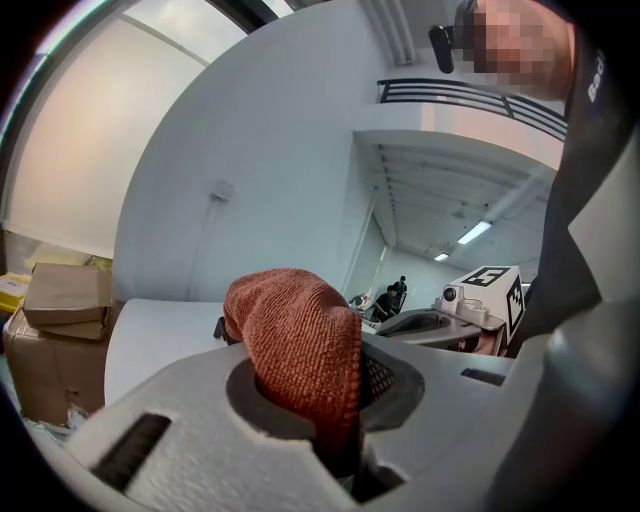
**Question:** Between the spot at pixel x=250, y=164 and the cloth at x=299, y=342, how far is it?
**Answer:** The vector from the cloth at x=299, y=342 to the spot at pixel x=250, y=164 has a length of 82cm.

**Question:** Please tell me the depth of the cloth at x=299, y=342 as seen from the camera.
**Answer:** The range from the camera to the cloth at x=299, y=342 is 7cm.

**Question:** What's the depth of the spot at pixel x=250, y=164 in this frame?
**Answer:** The distance from the camera to the spot at pixel x=250, y=164 is 64cm.

